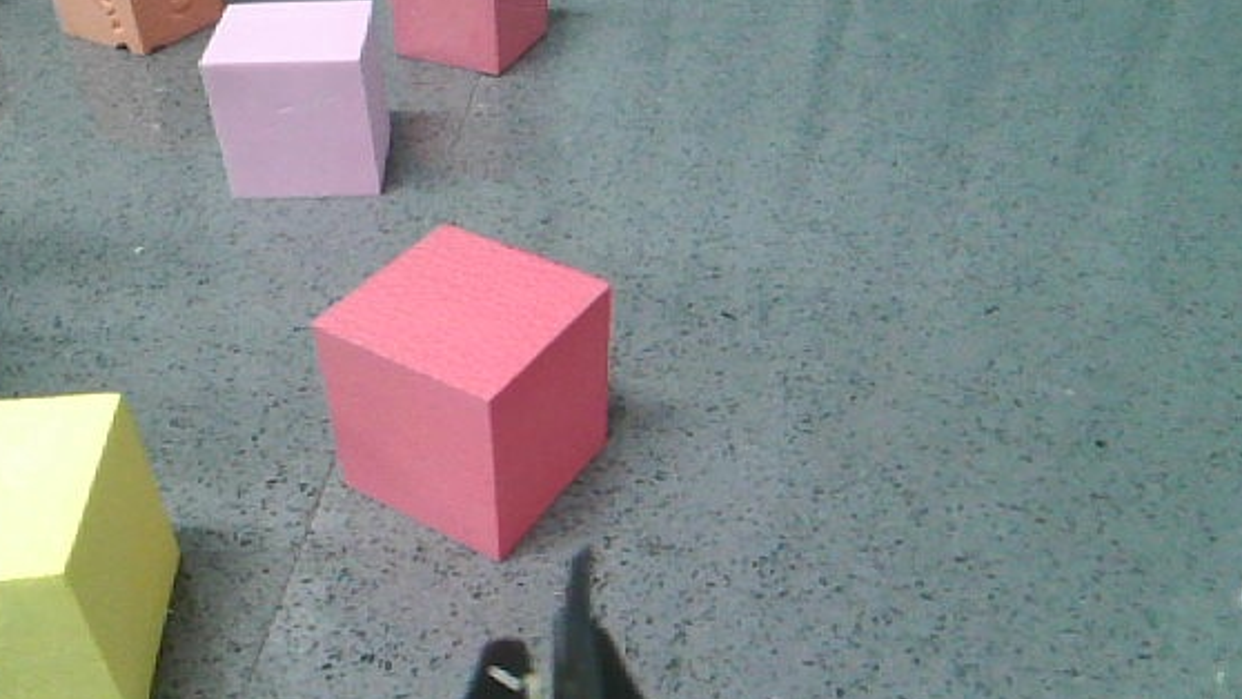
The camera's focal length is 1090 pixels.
What would you say the width of the textured purple cube at (292, 72) is?
A) 7 centimeters
B) 4 centimeters
C) 5 centimeters
D) 3 centimeters
A)
What depth would a depth sensor at the camera report for the textured purple cube at (292, 72)?
A) 21 centimeters
B) 43 centimeters
B)
